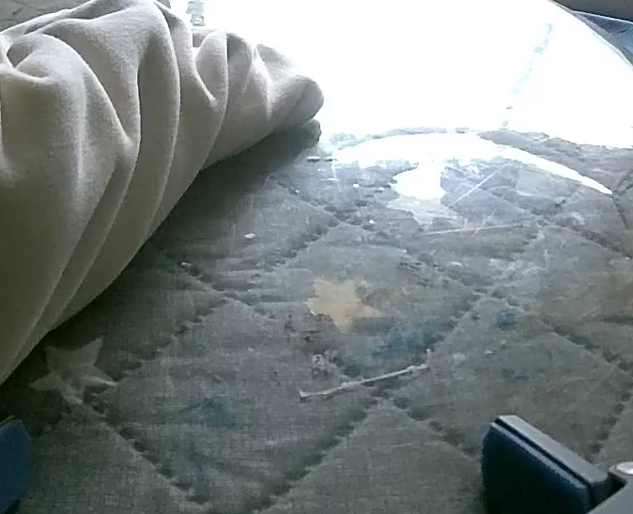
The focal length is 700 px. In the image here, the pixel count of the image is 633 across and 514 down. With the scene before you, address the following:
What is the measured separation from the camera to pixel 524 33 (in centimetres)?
40.5

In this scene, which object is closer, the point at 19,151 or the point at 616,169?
the point at 19,151

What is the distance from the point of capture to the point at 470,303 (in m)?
0.206

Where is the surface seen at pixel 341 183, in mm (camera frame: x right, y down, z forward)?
(9, -27, 255)

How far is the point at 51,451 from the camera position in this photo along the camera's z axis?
15.5 cm

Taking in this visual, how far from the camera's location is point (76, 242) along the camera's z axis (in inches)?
5.50

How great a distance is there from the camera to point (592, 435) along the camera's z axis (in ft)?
0.547

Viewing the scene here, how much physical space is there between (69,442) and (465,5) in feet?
1.273

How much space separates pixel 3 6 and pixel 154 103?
0.994 ft

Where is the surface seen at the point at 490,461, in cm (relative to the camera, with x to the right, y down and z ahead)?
(4.0, 4.6, 14.9)

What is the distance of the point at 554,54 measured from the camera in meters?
0.378

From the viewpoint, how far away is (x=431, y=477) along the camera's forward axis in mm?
156

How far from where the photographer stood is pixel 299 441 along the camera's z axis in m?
0.163

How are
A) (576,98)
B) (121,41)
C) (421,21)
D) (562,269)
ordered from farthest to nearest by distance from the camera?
1. (421,21)
2. (576,98)
3. (562,269)
4. (121,41)

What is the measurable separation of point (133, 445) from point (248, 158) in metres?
0.136

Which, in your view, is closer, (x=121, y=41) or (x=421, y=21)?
(x=121, y=41)

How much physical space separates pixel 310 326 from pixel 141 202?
0.191ft

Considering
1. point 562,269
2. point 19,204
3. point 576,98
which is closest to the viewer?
point 19,204

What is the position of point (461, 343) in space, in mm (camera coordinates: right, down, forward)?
(41, 24, 192)

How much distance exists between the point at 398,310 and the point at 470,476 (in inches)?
2.31

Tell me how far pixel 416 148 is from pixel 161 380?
0.150 metres

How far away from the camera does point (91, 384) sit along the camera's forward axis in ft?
0.567

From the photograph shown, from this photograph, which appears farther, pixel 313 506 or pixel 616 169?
pixel 616 169
